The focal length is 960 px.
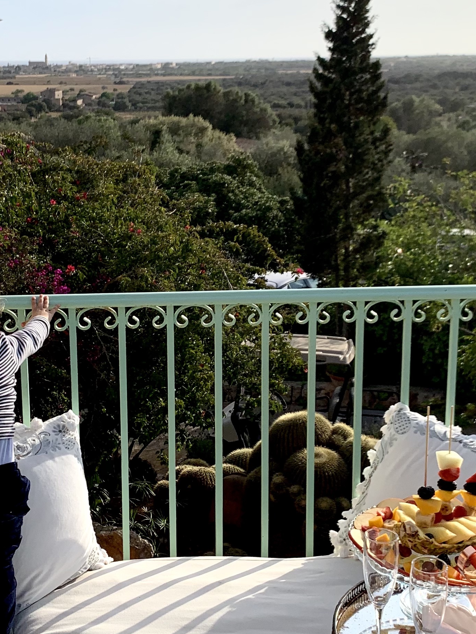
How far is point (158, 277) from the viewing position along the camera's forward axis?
11.3m

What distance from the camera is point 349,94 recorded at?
2533cm

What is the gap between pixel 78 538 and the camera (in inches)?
98.4

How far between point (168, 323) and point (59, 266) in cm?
881

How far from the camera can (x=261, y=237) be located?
623 inches

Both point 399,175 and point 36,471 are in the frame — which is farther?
point 399,175

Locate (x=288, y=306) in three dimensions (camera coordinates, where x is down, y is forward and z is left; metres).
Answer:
(-0.16, 16.17, -0.84)

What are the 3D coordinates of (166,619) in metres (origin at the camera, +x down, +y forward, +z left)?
(0.74, 2.32, 0.17)

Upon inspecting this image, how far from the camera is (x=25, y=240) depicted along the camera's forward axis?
36.9 ft

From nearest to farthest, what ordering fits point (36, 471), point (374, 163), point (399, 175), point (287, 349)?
point (36, 471)
point (287, 349)
point (374, 163)
point (399, 175)

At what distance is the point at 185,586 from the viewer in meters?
2.49

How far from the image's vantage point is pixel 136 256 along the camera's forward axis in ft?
37.3

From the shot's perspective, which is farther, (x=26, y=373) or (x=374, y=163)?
(x=374, y=163)

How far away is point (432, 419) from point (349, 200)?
75.2ft

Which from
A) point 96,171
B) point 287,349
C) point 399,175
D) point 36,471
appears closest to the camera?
point 36,471

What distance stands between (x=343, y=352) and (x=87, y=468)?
5470 millimetres

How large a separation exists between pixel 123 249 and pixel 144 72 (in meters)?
51.8

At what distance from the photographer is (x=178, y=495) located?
9297 millimetres

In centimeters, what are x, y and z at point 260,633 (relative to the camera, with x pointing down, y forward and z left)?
(75, 226, -5)

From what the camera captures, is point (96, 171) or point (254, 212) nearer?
point (96, 171)

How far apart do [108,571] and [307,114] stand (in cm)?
3385

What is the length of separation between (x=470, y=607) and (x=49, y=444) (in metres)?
1.22

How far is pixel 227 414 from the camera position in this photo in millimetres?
13515
